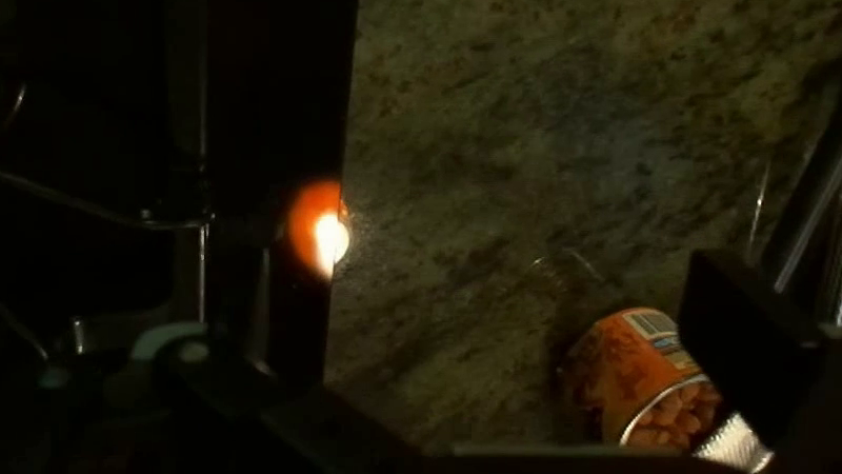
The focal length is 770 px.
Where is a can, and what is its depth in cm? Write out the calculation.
Location: (630, 366)
Endpoints: (594, 323), (657, 405)
Size in the image = sqrt((657 - 594)^2 + (405 - 323)^2) = 103 px
True size ≈ 5.8 cm
Distance from the camera = focal length * true size / size in the image = 770 * 5.8 / 103 = 43.4 cm
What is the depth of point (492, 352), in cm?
43.3
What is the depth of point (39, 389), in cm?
10.5
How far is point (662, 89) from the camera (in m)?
0.383
